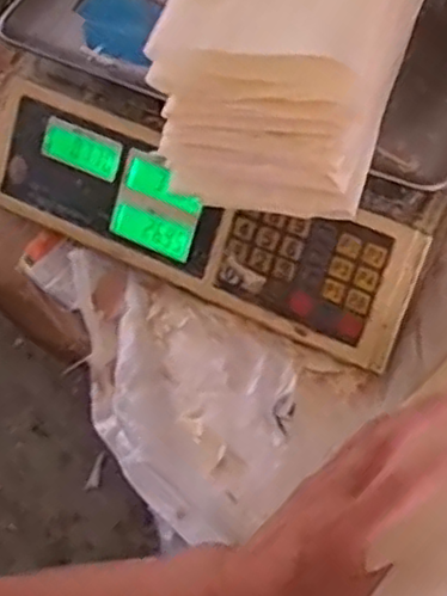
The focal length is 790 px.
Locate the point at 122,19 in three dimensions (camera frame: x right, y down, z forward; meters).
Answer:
(-0.072, -0.199, 0.559)

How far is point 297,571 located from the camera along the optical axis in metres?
0.395

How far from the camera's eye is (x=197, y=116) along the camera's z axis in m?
0.436

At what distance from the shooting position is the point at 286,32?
1.298 ft

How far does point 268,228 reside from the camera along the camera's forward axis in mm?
515

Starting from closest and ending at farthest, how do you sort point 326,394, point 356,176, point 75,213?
point 356,176 < point 326,394 < point 75,213

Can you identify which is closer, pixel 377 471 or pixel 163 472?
pixel 377 471

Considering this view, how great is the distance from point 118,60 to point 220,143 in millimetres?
142

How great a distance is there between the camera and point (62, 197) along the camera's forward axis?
0.576 metres

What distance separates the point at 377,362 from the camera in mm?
506

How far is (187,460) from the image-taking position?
0.520 metres

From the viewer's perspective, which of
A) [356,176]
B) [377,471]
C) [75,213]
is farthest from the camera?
[75,213]

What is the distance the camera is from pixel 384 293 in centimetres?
49.2

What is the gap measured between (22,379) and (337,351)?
658 mm

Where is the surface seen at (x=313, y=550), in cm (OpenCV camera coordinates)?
(4.4, 12.3, 39.1)

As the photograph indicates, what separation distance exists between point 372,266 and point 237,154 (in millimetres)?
116

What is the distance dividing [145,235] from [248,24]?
196 millimetres

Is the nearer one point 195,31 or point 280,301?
point 195,31

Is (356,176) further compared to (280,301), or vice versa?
(280,301)

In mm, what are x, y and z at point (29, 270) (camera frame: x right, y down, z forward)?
(-149, -22, 612)

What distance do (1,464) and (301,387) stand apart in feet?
2.090

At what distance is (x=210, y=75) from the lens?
412 millimetres

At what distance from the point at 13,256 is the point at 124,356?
0.146 metres
